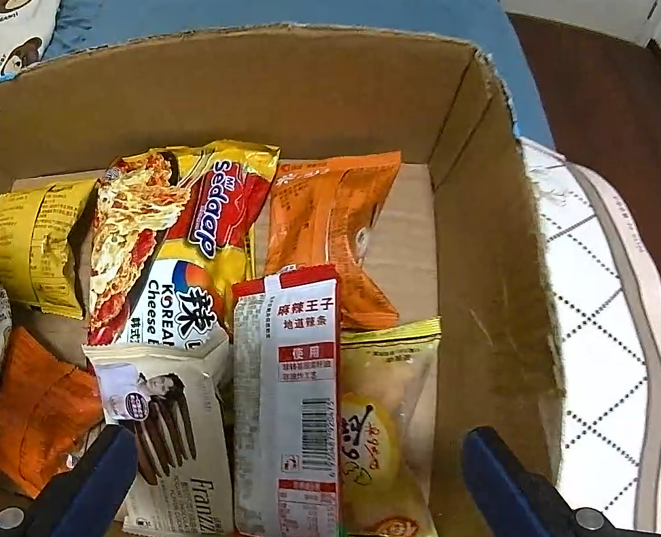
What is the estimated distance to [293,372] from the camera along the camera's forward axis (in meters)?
0.175

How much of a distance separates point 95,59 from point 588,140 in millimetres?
1379

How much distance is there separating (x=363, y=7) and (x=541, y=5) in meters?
1.061

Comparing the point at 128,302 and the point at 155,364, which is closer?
the point at 155,364

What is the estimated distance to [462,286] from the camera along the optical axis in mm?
204

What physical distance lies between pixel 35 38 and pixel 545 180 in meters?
1.239

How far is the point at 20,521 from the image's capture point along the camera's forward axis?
0.177ft

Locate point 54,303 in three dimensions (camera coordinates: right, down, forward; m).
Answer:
(-0.168, 0.018, 0.217)

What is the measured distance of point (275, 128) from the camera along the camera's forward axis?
8.75 inches

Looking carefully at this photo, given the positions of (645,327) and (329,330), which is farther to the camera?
(645,327)

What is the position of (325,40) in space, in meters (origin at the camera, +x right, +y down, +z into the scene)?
(0.000, -0.104, 0.172)

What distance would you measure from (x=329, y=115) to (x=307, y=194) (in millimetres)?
44

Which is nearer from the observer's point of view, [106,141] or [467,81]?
[467,81]

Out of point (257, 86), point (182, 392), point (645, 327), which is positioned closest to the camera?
point (182, 392)

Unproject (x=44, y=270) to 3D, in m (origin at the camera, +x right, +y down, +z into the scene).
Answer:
(-0.166, -0.003, 0.206)

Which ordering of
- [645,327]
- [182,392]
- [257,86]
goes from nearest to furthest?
[182,392], [257,86], [645,327]

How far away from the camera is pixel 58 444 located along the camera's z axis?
175mm

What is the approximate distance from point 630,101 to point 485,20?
916mm

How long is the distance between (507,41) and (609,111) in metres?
0.765

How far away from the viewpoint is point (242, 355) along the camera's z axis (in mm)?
187

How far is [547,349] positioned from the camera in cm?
13.1

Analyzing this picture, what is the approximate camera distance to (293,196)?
22.8cm

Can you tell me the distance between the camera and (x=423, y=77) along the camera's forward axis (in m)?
0.189
